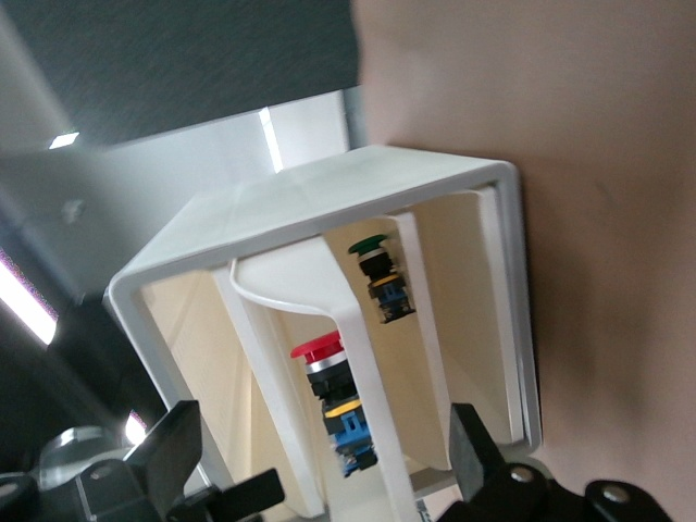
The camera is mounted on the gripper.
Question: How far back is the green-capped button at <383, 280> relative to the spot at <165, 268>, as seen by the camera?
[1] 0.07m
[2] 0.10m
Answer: 2

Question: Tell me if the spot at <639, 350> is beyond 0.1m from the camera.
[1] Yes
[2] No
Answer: 1

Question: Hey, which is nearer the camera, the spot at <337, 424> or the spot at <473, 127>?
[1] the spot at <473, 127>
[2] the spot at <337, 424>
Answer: 2

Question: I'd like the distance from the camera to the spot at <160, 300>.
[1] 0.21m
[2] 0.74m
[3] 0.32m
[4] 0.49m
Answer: 3

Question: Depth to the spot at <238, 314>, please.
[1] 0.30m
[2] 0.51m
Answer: 1

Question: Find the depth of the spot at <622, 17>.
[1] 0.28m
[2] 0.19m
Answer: 2

